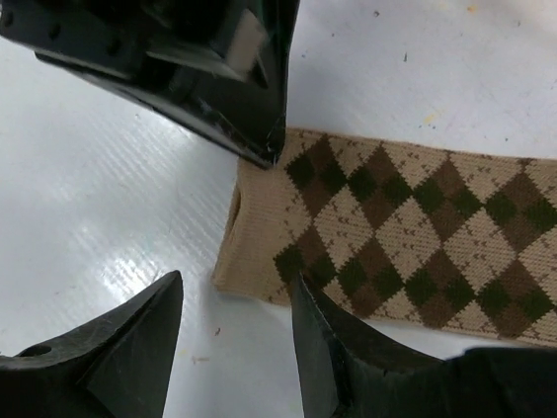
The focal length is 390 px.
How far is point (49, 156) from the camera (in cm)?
18.5
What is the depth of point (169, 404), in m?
0.17
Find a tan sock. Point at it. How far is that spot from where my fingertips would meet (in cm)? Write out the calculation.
Where the fingertips would meet: at (235, 283), depth: about 14.9 cm
Tan sock: at (424, 236), depth: about 16.8 cm
Ahead = object depth - fingertip depth = 16.8 - 14.9 = 1.9 cm
Right of the fingertips: about 8.1 cm
Down from the fingertips: about -1.8 cm
Straight-line distance = sqrt(ahead^2 + right^2 + down^2) = sqrt(1.9^2 + 8.1^2 + (-1.8)^2) = 8.5 cm
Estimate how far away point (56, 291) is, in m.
0.18
